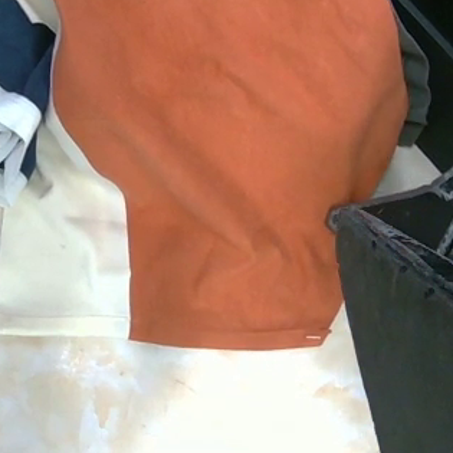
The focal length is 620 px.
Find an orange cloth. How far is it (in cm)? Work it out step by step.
Pixel: (232, 95)
Endpoints: (73, 140), (389, 6)
Apparent span = √((389 - 73)² + (140 - 6)²) = 343 px
Real span ≈ 18.5 cm
Depth = focal length · real span / apparent span = 620 · 18.5 / 343 = 33.4 cm
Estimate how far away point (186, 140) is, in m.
0.33
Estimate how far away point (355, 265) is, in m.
0.14
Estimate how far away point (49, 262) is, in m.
0.34
